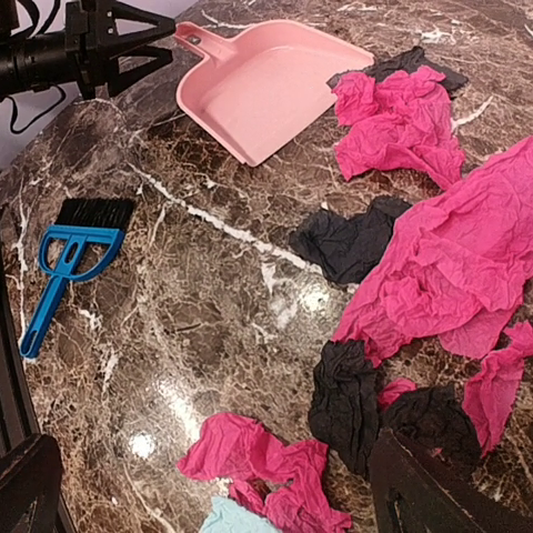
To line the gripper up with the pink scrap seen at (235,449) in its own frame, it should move 1.0 centimetres right and 7.1 centimetres down.
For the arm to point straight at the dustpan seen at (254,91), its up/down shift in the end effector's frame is 9.4 centimetres up.
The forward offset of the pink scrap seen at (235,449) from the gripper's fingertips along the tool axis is 5.8 centimetres.
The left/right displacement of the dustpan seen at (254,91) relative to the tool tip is 3.5 centimetres right.
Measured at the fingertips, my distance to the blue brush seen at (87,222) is 27.4 centimetres.
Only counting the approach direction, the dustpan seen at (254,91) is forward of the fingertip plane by 28.8 centimetres.
